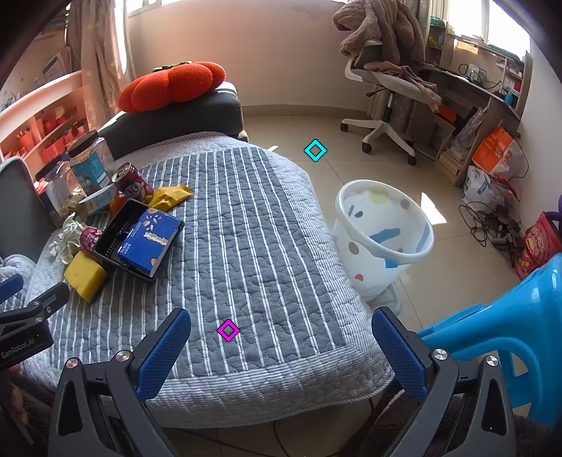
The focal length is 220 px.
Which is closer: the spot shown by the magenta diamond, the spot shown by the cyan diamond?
spot shown by the magenta diamond

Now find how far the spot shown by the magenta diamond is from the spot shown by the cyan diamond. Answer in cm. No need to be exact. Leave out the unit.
108

